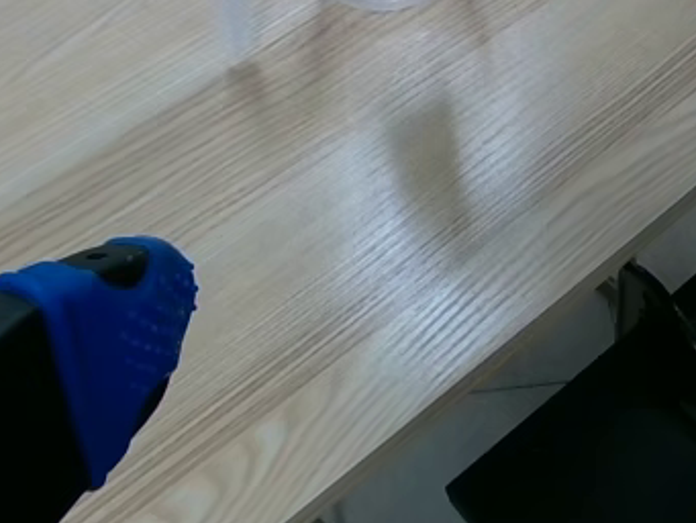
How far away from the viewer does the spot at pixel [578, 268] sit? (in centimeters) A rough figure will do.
31 centimeters
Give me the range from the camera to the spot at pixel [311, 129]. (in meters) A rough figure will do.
0.37 meters
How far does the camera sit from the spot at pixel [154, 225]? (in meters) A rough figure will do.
0.36 meters
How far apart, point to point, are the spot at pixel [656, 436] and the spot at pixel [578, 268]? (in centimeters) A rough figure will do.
23 centimeters
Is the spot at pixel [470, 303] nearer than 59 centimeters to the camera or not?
Yep
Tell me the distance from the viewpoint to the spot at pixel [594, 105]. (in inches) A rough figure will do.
14 inches
